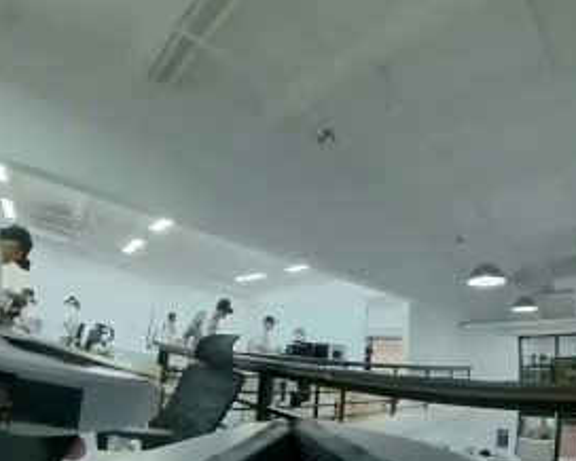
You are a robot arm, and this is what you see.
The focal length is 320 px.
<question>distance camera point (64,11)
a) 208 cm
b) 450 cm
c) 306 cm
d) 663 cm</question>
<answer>a</answer>
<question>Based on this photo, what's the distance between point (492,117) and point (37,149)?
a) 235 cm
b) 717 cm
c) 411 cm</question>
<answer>c</answer>
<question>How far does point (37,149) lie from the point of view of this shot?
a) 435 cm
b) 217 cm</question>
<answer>b</answer>
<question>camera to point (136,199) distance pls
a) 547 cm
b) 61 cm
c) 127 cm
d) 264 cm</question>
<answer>d</answer>
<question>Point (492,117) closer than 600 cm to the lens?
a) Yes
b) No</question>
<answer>a</answer>
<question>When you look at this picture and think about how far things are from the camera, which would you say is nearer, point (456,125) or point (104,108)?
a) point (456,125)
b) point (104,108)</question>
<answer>b</answer>
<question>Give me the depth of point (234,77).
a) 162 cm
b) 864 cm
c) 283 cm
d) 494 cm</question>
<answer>c</answer>
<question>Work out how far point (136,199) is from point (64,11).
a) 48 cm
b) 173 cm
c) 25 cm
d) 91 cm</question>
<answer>b</answer>
